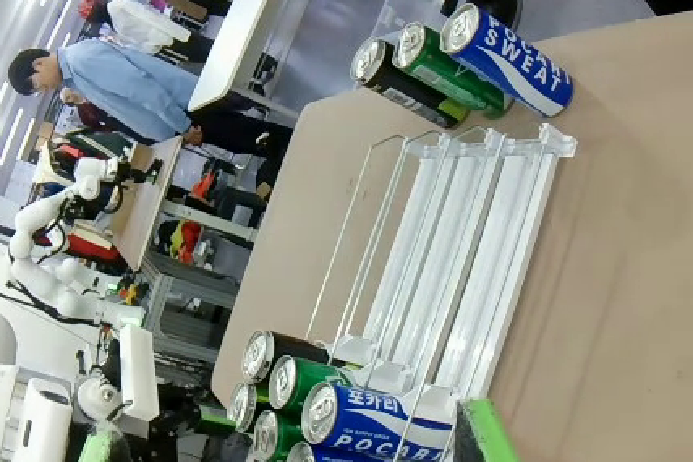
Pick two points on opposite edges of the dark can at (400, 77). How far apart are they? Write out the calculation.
True size: about 14.4 cm
Opposite edges: (355, 53), (466, 113)
Size in pixels = sqrt((466 - 355)^2 + (113 - 53)^2) = 126 px
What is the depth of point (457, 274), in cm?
58.3
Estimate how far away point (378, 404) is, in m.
0.492
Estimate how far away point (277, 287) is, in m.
0.981
